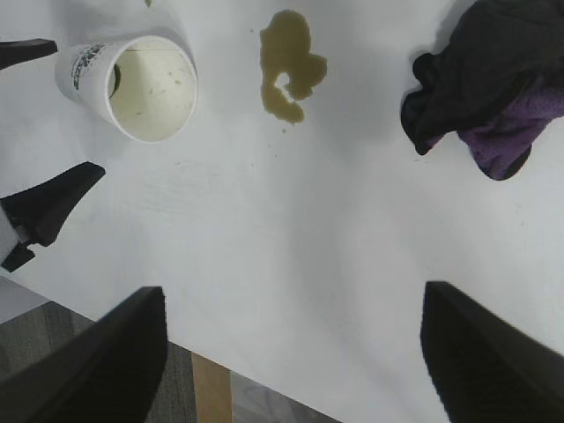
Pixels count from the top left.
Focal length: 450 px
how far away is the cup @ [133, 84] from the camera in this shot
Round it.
40 centimetres.
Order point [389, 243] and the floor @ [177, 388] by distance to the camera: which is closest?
Point [389, 243].
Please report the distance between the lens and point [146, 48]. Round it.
39 centimetres.
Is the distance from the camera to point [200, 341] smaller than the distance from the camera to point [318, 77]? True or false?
False.
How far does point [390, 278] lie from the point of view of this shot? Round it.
35 centimetres.
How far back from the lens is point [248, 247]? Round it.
41 centimetres.
